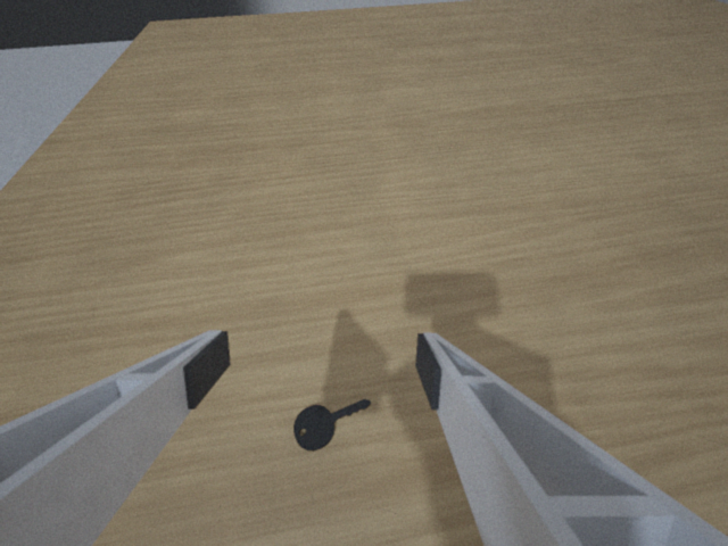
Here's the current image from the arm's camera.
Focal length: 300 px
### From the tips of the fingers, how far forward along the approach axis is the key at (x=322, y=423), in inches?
2.4 inches

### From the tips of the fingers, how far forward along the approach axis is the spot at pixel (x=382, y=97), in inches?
15.2 inches

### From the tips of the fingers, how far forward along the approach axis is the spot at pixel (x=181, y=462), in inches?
2.1 inches

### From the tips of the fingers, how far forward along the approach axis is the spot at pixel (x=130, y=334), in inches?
4.5 inches

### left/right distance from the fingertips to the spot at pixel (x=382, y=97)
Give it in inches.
2.0 inches right

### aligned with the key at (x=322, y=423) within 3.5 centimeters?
no

